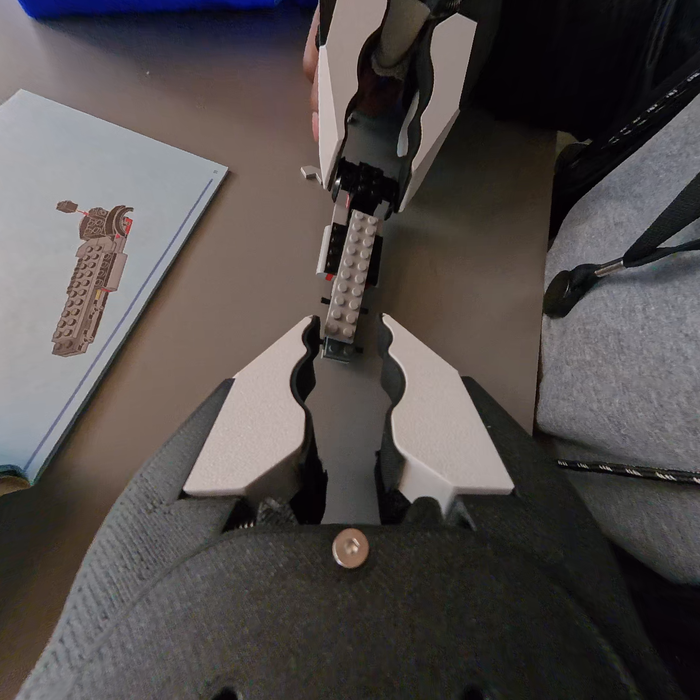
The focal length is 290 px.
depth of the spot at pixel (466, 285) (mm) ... 211
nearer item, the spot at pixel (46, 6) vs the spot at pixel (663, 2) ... spot at pixel (46, 6)
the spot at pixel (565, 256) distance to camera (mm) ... 220
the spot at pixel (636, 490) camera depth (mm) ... 152
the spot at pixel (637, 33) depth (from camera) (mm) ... 242
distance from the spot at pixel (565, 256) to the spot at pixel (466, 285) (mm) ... 82
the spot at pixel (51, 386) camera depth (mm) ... 129
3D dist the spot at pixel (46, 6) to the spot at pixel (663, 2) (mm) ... 456
